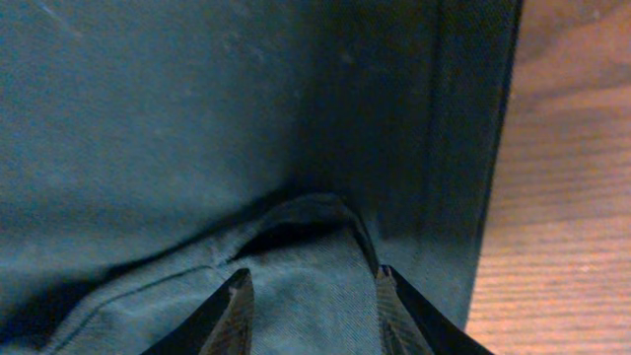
How far into the scene is pixel (219, 319), counting from the camera?
a: 3 inches
b: 1 inch
Answer:
a
How far into the scene is pixel (589, 170), counting from the camera?
a: 6 inches
b: 4 inches
Answer:
b
How far into the scene is pixel (93, 309), counting from the camera?
a: 5 inches
b: 8 inches
Answer:
a
How far into the scene is pixel (240, 149), counting from the camera?
a: 4 inches
b: 3 inches
Answer:
a
How far into the scene is pixel (106, 242), counting from the camera?
a: 44 inches
b: 21 inches
c: 5 inches
d: 10 inches
Answer:
c
How far into the scene is pixel (180, 153), counting from the camera?
a: 5 inches
b: 9 inches
c: 32 inches
d: 17 inches
Answer:
a
How far does pixel (509, 166) lie from the point of view of this shot?
a: 4 inches
b: 8 inches
c: 6 inches
Answer:
a
